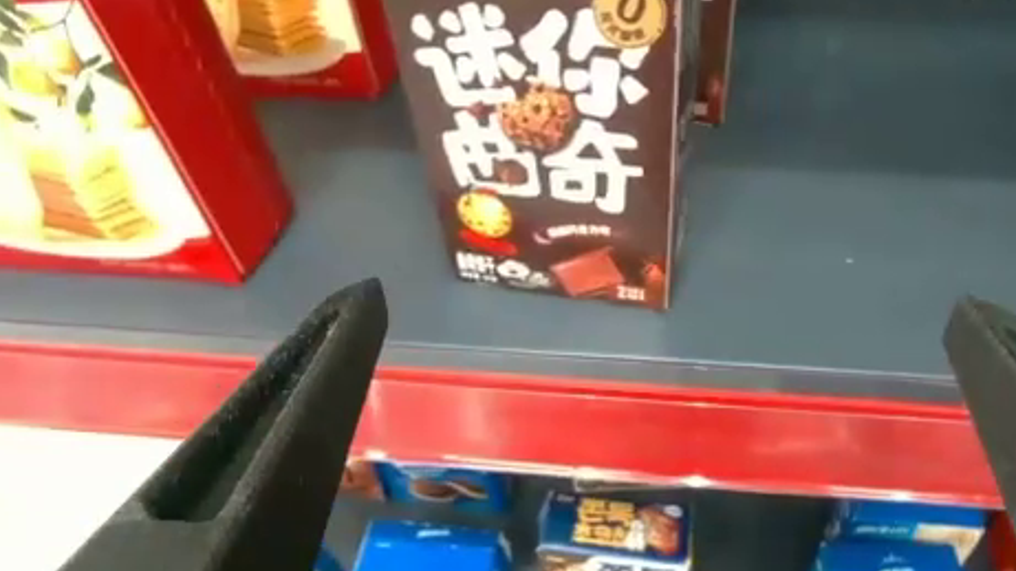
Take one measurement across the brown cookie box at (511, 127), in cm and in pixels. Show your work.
Real span ≈ 8.5 cm
Edges: (415, 127), (684, 127)
Apparent span = 684 - 415 = 269 px
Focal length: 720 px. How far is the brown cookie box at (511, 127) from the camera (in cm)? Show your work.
Depth = focal length × real span / apparent span = 720 × 8.5 / 269 = 22.8 cm
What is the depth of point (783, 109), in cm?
36.1
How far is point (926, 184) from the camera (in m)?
0.324
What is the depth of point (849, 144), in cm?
34.2
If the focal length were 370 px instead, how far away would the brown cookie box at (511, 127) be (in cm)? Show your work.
Depth = focal length × real span / apparent span = 370 × 8.5 / 269 = 11.7 cm
